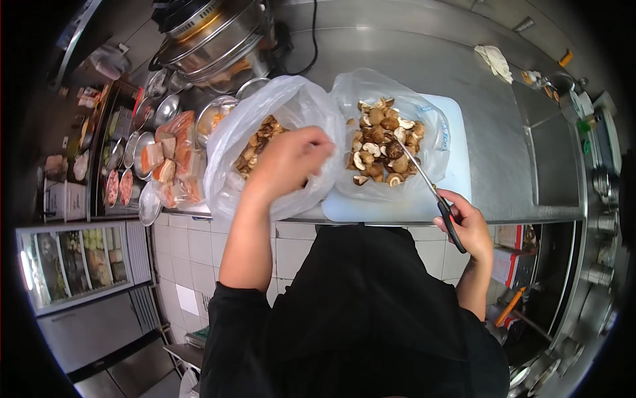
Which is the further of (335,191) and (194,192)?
(194,192)

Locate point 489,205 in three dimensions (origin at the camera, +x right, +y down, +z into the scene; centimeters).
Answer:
(49.1, 1.2, 46.6)

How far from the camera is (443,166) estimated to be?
0.37 meters

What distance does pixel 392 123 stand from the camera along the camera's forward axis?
40.2 centimetres

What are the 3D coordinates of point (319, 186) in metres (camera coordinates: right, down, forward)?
(-0.011, -0.028, 0.385)

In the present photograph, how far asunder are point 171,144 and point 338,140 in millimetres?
485

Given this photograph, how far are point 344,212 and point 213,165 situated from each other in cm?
29.5

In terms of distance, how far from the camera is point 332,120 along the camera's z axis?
343 mm

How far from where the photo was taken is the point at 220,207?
1.265 feet

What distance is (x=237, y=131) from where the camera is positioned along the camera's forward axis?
0.945 ft

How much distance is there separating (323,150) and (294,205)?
16.3cm

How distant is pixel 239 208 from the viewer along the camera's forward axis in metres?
0.26

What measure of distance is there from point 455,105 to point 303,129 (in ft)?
1.57

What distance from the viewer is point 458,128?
0.44m

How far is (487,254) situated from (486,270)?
33 millimetres

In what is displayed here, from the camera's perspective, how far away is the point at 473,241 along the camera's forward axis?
273mm

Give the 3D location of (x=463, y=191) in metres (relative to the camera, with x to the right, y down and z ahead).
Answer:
(0.363, -0.025, 0.447)

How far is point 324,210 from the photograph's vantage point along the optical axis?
0.48 meters

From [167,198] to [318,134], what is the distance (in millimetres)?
499
